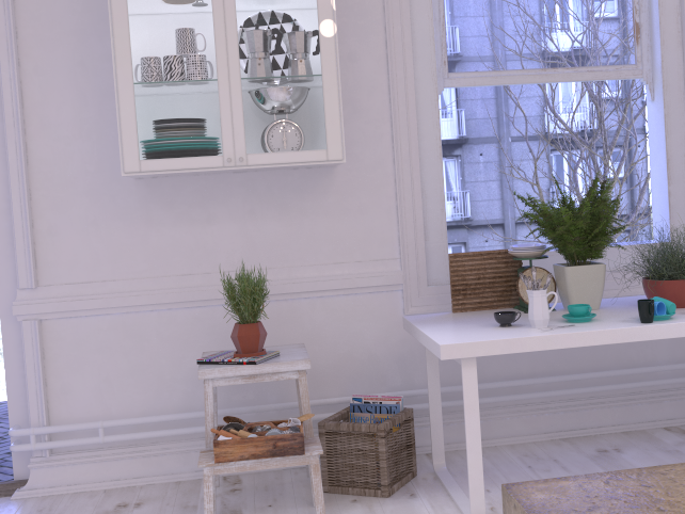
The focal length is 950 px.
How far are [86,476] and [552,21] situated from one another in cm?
277

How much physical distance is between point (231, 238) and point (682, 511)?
3.25 m

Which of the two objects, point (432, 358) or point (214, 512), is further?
point (432, 358)

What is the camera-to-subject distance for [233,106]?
3511 mm

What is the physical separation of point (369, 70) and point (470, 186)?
11.8ft

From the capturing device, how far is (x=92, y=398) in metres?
3.92

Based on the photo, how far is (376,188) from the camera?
3.98 metres

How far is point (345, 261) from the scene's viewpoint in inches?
157

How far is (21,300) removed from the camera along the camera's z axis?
12.6ft

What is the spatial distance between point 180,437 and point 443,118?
4121mm

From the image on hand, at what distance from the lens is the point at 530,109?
743 cm

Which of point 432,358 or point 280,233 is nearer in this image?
point 432,358

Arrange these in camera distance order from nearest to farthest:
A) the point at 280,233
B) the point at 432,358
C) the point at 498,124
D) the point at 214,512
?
the point at 214,512 → the point at 432,358 → the point at 280,233 → the point at 498,124

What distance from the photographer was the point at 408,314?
4.01 m

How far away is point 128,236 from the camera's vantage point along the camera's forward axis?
12.8 feet

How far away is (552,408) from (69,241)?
7.05 feet

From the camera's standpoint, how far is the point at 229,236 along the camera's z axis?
3.94m

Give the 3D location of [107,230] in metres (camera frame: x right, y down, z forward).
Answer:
(-0.95, -0.11, 3.88)

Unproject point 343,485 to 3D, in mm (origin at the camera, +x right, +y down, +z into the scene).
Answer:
(4, 855, 3567)

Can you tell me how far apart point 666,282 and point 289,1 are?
173 centimetres

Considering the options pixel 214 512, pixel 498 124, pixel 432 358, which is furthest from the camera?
pixel 498 124

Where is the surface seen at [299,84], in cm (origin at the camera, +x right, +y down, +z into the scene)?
(-16, -64, 353)

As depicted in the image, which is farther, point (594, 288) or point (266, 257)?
point (266, 257)
